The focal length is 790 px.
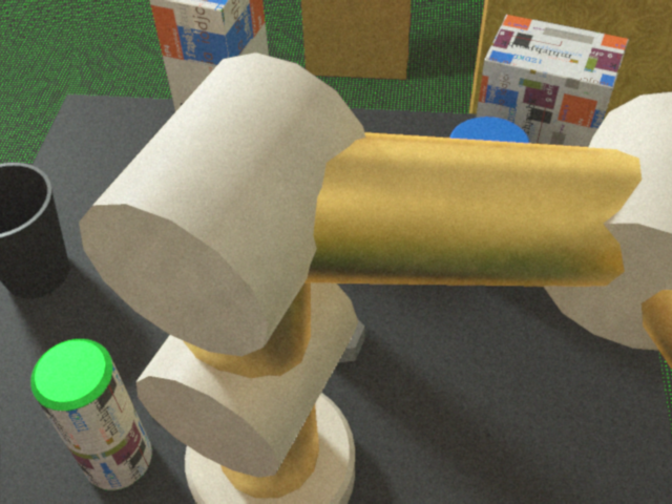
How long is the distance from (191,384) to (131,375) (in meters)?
0.26

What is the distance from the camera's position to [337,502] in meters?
0.55

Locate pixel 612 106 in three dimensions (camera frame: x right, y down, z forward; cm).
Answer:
(68.7, -36.1, 201.0)

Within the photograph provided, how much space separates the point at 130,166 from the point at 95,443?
0.891ft

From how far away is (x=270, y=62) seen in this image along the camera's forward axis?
35.5 cm

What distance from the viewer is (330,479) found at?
1.833ft

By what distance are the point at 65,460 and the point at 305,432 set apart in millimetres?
220

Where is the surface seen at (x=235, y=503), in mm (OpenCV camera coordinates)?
(-70, 175, 549)

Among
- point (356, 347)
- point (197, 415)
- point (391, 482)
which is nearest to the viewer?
point (197, 415)

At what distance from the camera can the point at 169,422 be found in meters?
0.47

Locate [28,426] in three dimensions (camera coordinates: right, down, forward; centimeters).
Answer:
(-24.7, 14.0, 62.7)

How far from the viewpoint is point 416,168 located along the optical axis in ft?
1.17

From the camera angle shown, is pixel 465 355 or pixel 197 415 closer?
pixel 197 415

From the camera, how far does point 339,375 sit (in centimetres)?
65.1

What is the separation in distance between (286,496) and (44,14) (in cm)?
240.2

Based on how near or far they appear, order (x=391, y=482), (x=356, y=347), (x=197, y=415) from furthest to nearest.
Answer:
(x=356, y=347) > (x=391, y=482) > (x=197, y=415)

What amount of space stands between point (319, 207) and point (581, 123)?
392 mm

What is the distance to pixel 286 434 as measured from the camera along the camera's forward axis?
0.43 m

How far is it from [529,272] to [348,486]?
0.25 meters

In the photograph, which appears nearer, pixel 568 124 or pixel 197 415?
pixel 197 415

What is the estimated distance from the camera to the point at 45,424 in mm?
628

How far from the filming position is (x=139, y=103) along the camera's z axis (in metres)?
0.87

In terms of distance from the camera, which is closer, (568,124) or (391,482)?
(391,482)
